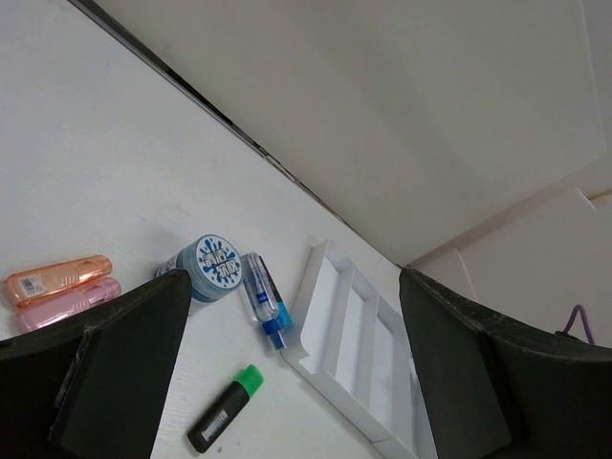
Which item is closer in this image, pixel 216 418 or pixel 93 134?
pixel 216 418

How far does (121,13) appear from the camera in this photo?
1.780ft

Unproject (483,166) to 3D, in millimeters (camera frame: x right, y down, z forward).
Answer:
(381, -149, 812)

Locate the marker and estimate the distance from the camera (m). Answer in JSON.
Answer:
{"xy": [225, 408], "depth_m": 0.368}

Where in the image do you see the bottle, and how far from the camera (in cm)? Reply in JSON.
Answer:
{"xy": [265, 301], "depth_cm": 47.4}

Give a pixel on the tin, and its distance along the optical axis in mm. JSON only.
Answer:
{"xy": [212, 269], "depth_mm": 368}

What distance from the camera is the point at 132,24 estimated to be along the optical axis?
21.80 inches

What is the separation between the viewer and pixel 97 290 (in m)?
0.33

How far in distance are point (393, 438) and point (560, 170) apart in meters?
0.69

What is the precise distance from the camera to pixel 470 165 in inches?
31.77

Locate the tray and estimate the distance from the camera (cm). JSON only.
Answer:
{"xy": [359, 355], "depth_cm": 62.5}

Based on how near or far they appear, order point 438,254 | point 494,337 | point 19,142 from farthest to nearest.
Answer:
point 438,254
point 19,142
point 494,337

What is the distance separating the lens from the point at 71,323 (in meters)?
0.09

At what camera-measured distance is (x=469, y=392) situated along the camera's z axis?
84 mm

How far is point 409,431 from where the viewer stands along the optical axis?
0.59 metres

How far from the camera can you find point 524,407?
0.06 m

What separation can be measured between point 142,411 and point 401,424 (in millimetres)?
592

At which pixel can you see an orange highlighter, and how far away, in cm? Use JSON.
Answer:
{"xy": [57, 279], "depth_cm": 30.4}

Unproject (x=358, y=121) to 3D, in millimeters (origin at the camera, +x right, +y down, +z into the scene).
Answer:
(94, -213, 706)

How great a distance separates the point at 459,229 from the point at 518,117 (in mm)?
332

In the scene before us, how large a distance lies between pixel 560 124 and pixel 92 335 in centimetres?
89.3

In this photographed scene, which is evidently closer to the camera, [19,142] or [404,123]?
[19,142]

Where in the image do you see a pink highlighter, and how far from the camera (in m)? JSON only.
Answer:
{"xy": [67, 304], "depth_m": 0.301}
